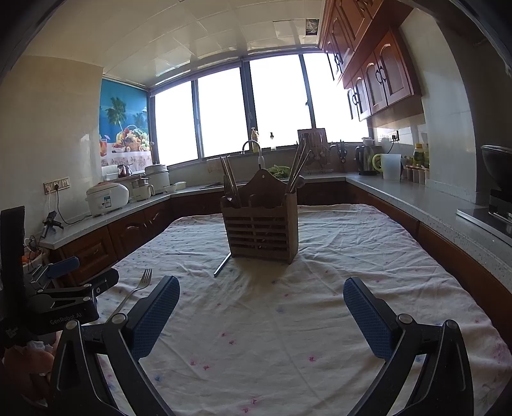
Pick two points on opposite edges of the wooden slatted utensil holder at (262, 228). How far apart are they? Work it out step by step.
Real span ≈ 19.0 cm
Opposite edges: (258, 171), (260, 258)
Apparent span = √((260 - 258)² + (258 - 171)²) = 87 px
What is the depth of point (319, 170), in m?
1.696
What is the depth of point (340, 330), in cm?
20.1
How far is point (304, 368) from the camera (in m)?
0.159
